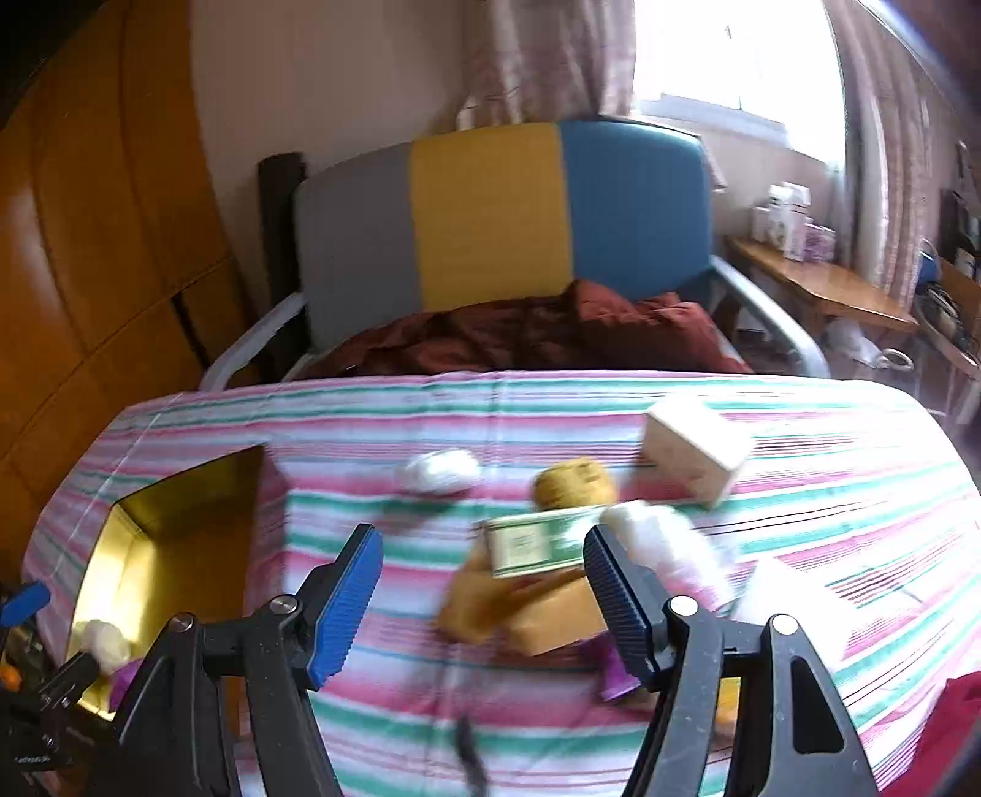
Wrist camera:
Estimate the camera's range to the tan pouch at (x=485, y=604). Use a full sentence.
From the lens, the tan pouch at (x=485, y=604) is about 191 millimeters away.

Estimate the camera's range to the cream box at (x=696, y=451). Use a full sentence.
From the lens, the cream box at (x=696, y=451) is about 279 millimeters away.

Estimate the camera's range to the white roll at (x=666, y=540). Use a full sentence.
From the lens, the white roll at (x=666, y=540) is about 188 millimeters away.

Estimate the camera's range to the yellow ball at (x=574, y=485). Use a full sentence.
From the lens, the yellow ball at (x=574, y=485) is about 245 millimeters away.

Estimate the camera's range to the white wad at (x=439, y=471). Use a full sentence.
From the lens, the white wad at (x=439, y=471) is about 302 millimeters away.

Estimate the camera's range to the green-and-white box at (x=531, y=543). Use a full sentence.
From the lens, the green-and-white box at (x=531, y=543) is about 188 millimeters away.

